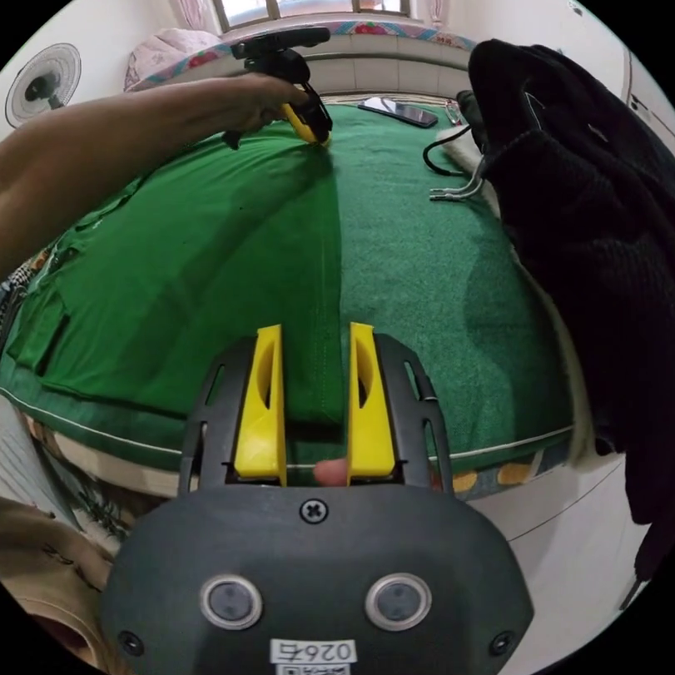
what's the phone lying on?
the green bed cover

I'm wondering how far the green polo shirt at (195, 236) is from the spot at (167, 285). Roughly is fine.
Straight line: 10 centimeters.

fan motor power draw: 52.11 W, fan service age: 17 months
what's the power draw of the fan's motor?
the fan motor draws 52.11 W.

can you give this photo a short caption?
two grippers over a bed with green fabric

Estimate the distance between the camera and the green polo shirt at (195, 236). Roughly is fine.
31 centimeters from the camera.

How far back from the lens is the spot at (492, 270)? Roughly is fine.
About 26 centimeters.

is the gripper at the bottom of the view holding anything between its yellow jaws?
no, the jaws are open and not gripping anything

